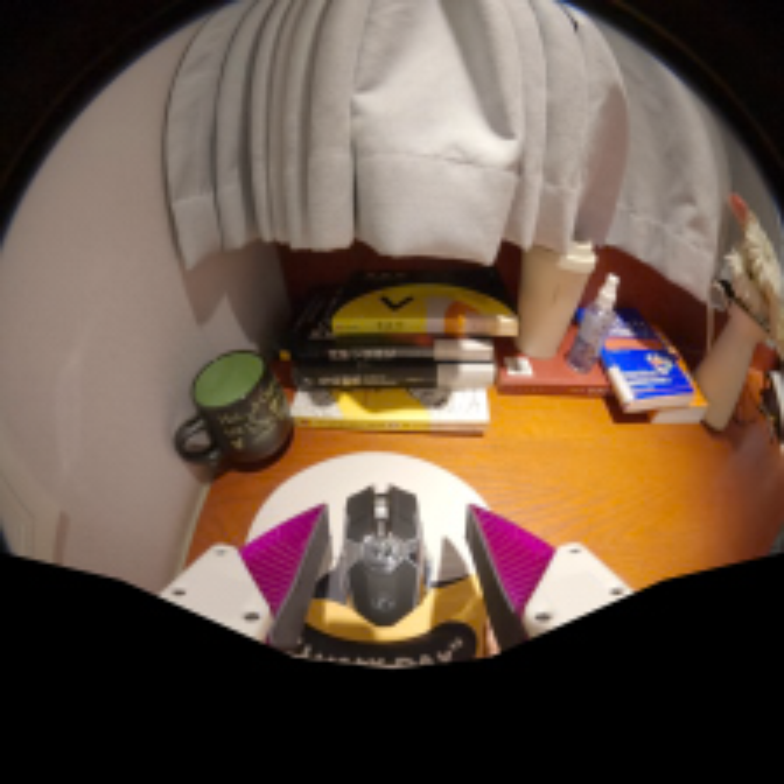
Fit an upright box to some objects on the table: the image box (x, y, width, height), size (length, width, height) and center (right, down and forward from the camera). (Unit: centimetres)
black mug: [175, 350, 119, 119], [11.9, 7.6, 10.0], [-15.8, 3.8, 27.4] cm

